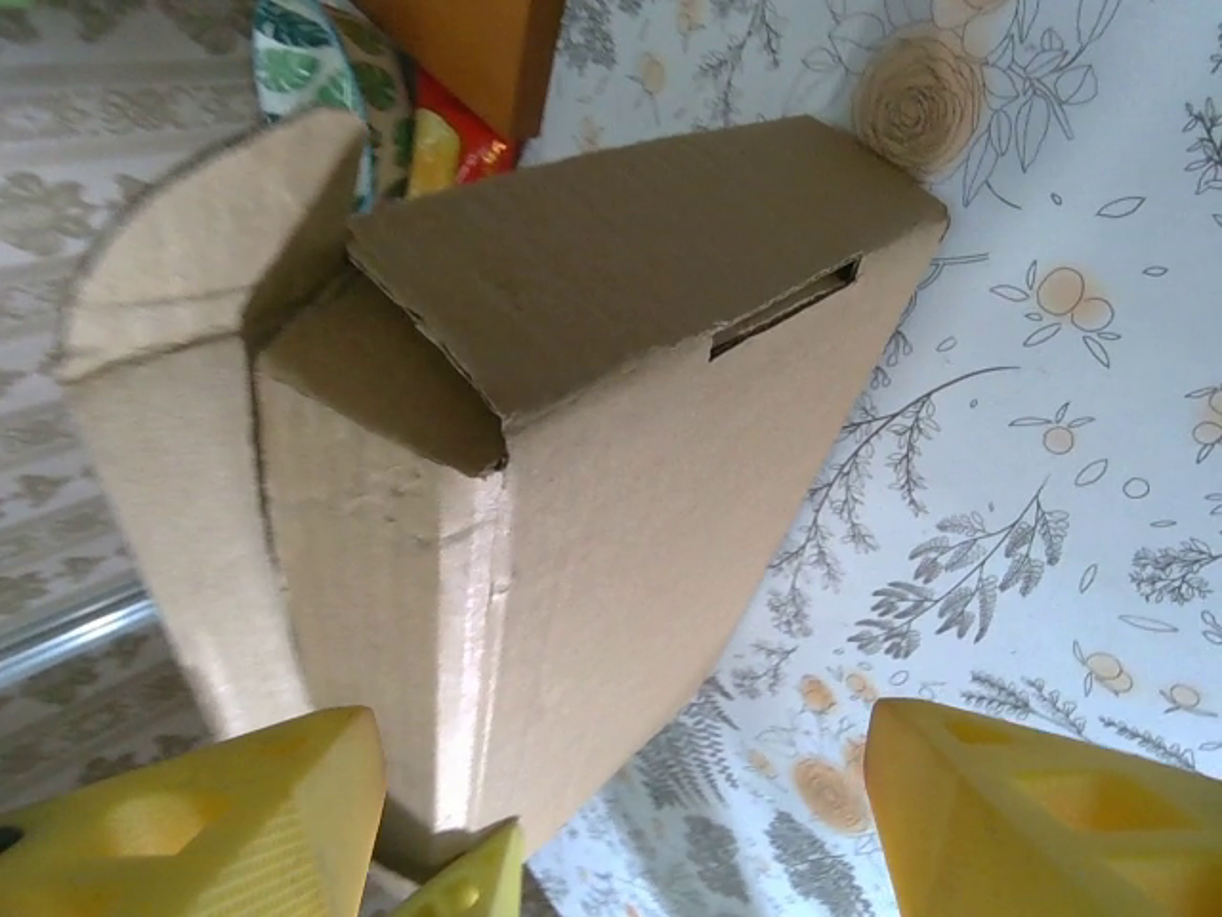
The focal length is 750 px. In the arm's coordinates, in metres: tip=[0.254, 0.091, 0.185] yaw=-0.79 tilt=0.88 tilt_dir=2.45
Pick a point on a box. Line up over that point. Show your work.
Box: pixel (468, 478)
Where the gripper would land: (1138, 372)
Error right in the picture ≈ -0.042 m
Error up in the picture ≈ 0.017 m (as if seen from straight overhead; perspective puts the point's pixel below the landing spot)
Picture right, in the arm's axes = (cos(yaw), sin(yaw)) = (cos(-0.79), sin(-0.79)) = (0.704, -0.710)
Picture up, in the arm's axes = (-sin(yaw), cos(yaw)) = (0.710, 0.704)
Move = error right * picture right + error up * picture up = -0.042 * (0.704, -0.710) + 0.017 * (0.710, 0.704) = (-0.017, 0.042) m
Target = tip + move = (0.254, 0.091) + (-0.017, 0.042) = (0.237, 0.133) m
Length of the move = sqrt((-0.017)^2 + 0.042^2) = 0.045 m
Lined up already (within 0.02 m)? 0.045 >= 0.02, so no
